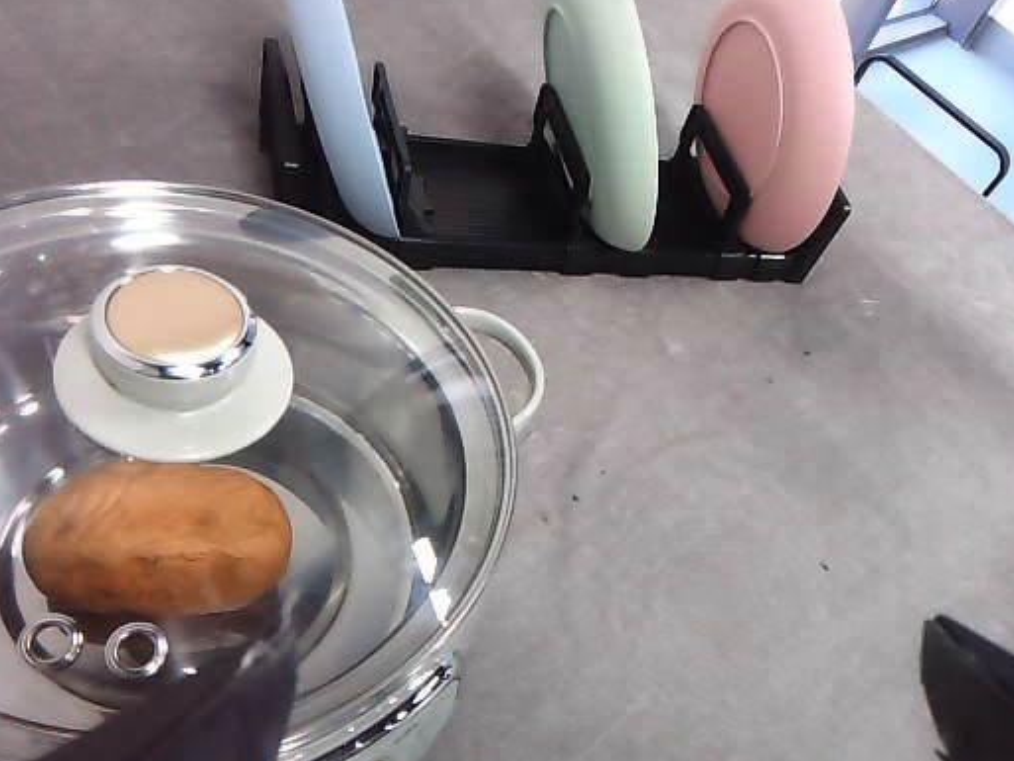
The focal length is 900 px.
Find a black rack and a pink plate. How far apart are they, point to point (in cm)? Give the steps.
Black rack: pixel (479, 204), depth ≈ 65.5 cm
Pink plate: pixel (777, 64), depth ≈ 58.8 cm
Offset across the image ≈ 21.9 cm
Depth offset = 65.5 − 58.8 = 6.7 cm
Straight-line distance = √(offset across the image² + depth offset²) = √(21.9² + 6.7²) = 22.9 cm
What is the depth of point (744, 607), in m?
0.527
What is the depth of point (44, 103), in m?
0.577
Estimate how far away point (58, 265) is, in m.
0.361
